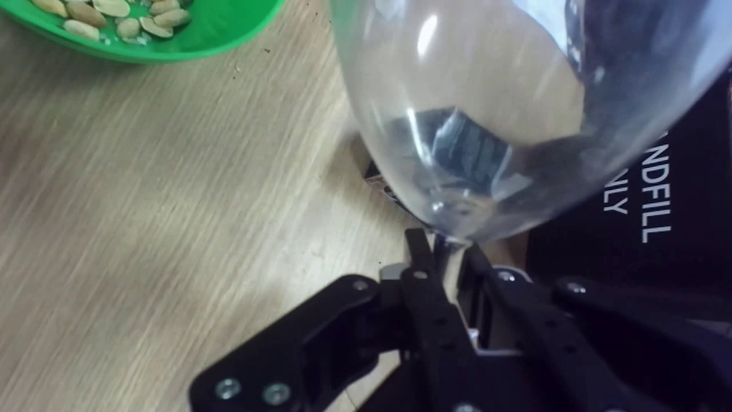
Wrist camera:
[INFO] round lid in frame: N
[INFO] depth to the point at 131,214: 21 cm
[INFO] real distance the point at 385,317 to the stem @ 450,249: 4 cm
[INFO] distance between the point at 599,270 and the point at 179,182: 30 cm
